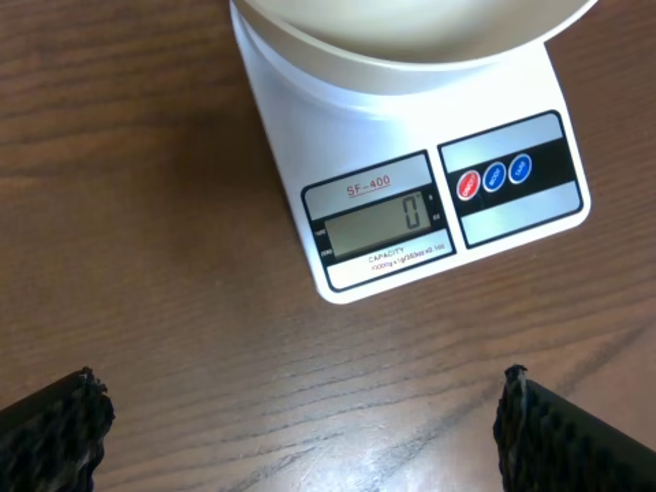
gripper axis vs the white scale at (432, 176): inside 5 cm?

no

How far does the display at (390, 220) sit from the gripper fingertips, in centimeters? Number only.

14.3

Looking down the gripper's axis, how far ahead of the tips is the white scale at (432, 176), in centimeters? Number only.

14.6

